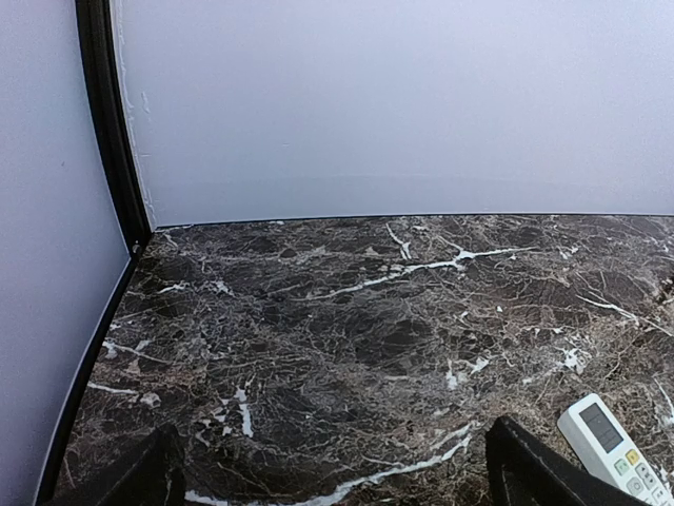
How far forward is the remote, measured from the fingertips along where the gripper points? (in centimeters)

4.2 cm.

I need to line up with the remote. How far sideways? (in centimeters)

Right by 17.7 cm.

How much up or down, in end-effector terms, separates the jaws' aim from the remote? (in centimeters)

Down by 9.4 cm.

